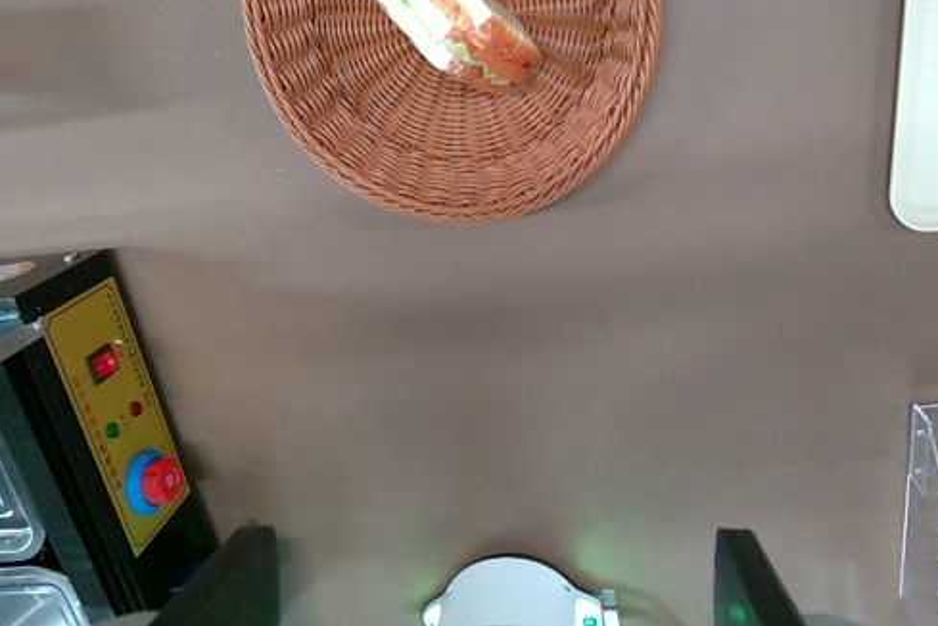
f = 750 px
Please find the distance between the sandwich and the gripper's fingertips. Answer in centimeters.
=> 38.2 centimetres
